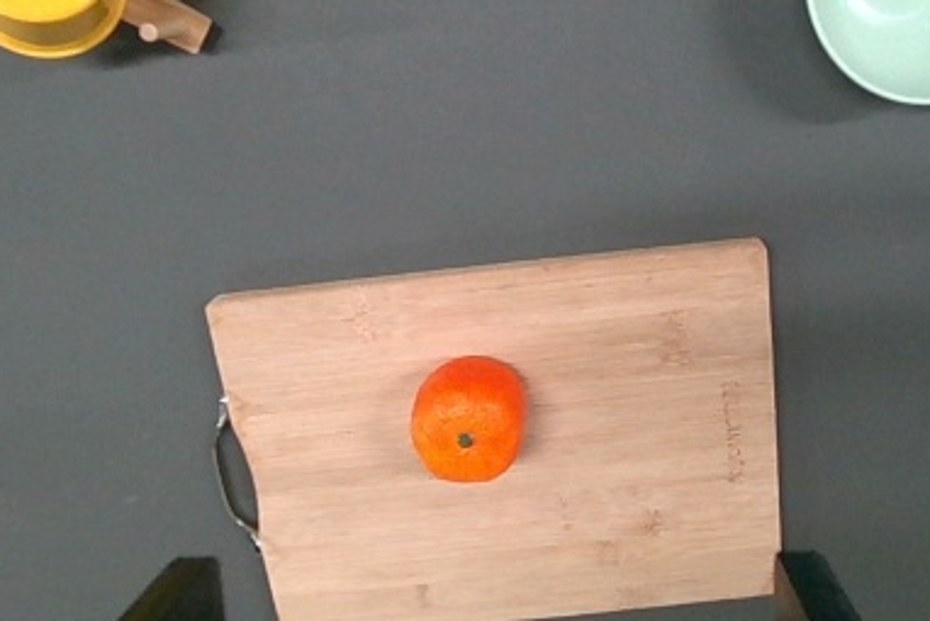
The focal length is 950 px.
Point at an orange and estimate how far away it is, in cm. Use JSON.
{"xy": [471, 417], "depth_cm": 51.7}
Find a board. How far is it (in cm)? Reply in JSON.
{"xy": [604, 422], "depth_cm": 57.7}
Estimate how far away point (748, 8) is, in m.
0.52
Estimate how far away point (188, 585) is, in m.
0.14
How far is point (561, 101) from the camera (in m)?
0.54
